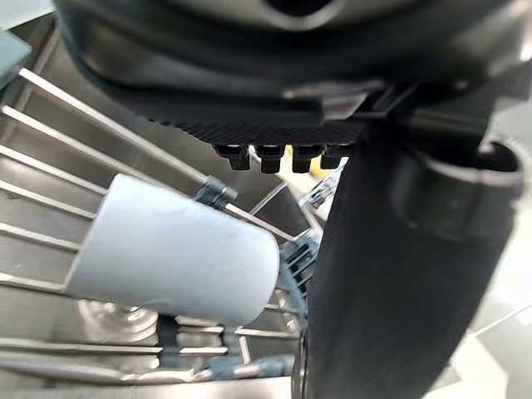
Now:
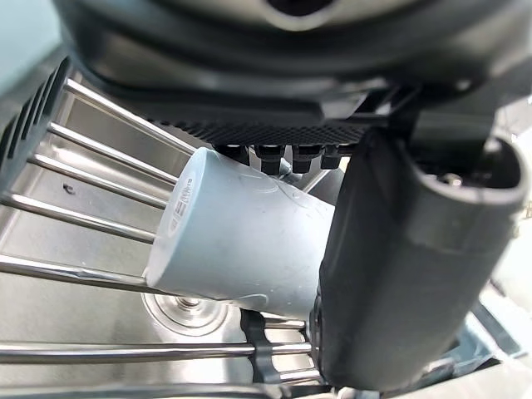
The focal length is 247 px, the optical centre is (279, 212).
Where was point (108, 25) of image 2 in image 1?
on the gripper
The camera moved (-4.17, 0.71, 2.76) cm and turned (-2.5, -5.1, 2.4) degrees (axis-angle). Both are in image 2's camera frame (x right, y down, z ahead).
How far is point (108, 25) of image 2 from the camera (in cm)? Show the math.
Same point in image 1: it moves with the camera, so can't triangulate
Estimated depth ~ 3.9 cm
